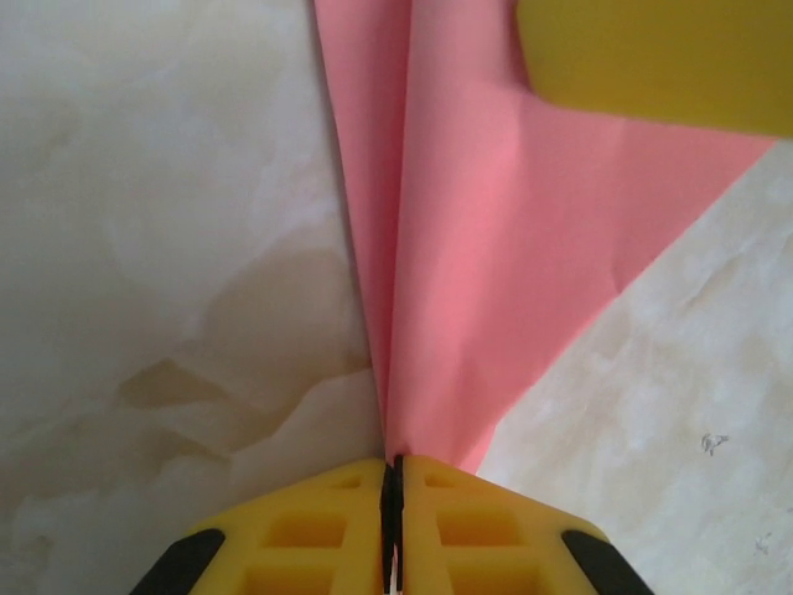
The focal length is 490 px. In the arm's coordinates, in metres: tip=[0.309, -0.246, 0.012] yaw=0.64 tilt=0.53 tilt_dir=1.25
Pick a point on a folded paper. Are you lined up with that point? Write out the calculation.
Folded paper: pixel (496, 248)
Where the gripper would land: (391, 478)
Error right in the image ≈ 0.020 m
Error up in the image ≈ 0.044 m
Image right, in the arm's axes = (cos(yaw), sin(yaw)) = (cos(0.64), sin(0.64)) = (0.802, 0.597)
Image up, in the arm's axes = (-sin(yaw), cos(yaw)) = (-0.597, 0.802)
Move = error right × image right + error up × image up = 0.020 × (0.802, 0.597) + 0.044 × (-0.597, 0.802) = (-0.010, 0.047) m
Target = tip + move = (0.309, -0.246) + (-0.010, 0.047) = (0.299, -0.199) m
Distance to move = √((-0.010)² + 0.047²) = 0.048 m
Lined up (within 0.02 m)? 0.048 ≥ 0.02, so no
